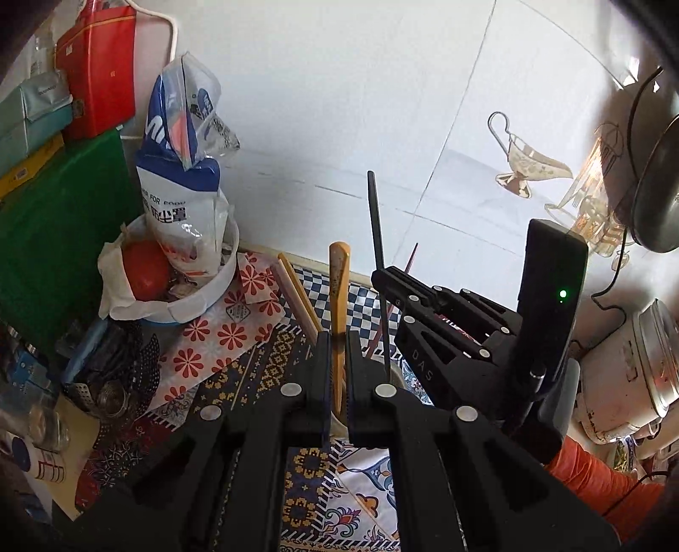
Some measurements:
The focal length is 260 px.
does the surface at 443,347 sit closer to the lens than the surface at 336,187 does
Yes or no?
yes
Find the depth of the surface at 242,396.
29.1 cm
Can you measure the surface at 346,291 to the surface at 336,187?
20.9 cm
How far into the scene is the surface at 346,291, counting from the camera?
13.2 cm
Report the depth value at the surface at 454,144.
23.4 cm
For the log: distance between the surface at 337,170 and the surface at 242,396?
30.2 cm
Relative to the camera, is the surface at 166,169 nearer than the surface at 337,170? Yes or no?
yes
